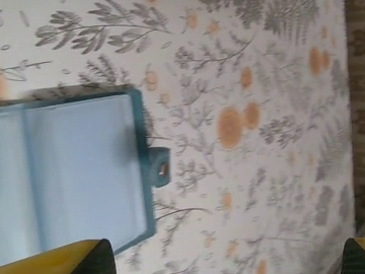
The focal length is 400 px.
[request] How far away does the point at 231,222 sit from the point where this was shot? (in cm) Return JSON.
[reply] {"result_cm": 37.1}
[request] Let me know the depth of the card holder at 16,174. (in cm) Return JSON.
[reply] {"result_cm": 20.6}
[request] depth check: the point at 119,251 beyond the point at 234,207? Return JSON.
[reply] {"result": false}
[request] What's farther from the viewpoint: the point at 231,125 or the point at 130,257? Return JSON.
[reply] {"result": "point at 231,125"}
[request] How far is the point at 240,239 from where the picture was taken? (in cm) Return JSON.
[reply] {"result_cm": 38.5}
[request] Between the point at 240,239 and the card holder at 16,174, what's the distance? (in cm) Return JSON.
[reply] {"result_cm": 24.0}
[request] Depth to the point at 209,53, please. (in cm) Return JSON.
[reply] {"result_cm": 33.6}
